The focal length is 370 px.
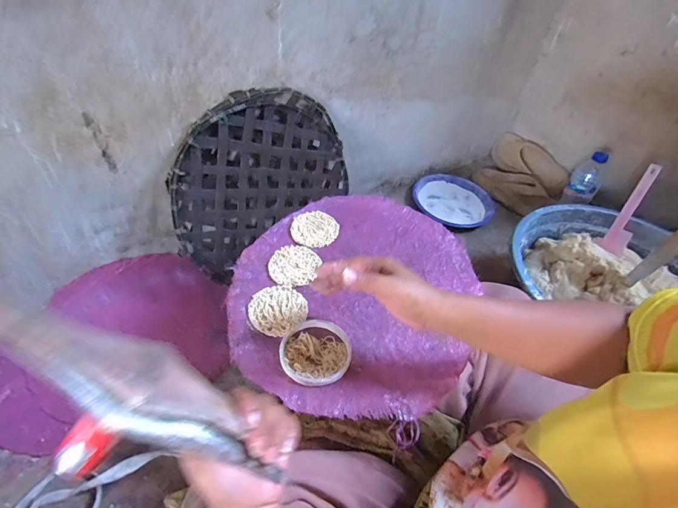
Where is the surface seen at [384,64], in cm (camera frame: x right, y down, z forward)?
(9.3, -39.2, 75.5)

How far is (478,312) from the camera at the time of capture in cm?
36.5

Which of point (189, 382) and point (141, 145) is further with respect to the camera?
point (141, 145)

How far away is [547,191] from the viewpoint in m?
1.050

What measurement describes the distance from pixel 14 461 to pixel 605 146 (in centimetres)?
136.3

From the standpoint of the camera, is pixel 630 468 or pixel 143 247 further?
pixel 143 247

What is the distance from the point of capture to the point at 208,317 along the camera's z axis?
744mm

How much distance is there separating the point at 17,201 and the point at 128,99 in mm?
220

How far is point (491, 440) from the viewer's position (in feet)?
1.383

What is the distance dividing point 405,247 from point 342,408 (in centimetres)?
29.1

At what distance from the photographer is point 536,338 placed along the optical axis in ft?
1.182

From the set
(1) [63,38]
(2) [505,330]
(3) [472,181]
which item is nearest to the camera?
(2) [505,330]

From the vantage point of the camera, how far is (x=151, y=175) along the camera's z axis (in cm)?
61.9

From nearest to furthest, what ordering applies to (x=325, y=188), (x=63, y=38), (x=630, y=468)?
(x=630, y=468)
(x=63, y=38)
(x=325, y=188)

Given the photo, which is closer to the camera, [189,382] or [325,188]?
[189,382]

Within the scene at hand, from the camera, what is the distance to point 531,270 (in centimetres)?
75.7

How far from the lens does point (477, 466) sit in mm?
370

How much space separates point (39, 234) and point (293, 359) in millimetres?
465

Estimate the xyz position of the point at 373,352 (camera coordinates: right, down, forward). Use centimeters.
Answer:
(4.3, 12.6, 46.4)

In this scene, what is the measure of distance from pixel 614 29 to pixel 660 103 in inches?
8.23

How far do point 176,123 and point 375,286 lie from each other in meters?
0.446

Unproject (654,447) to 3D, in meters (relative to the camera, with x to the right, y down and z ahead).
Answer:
(0.180, 0.110, 0.208)

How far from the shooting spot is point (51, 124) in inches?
19.44
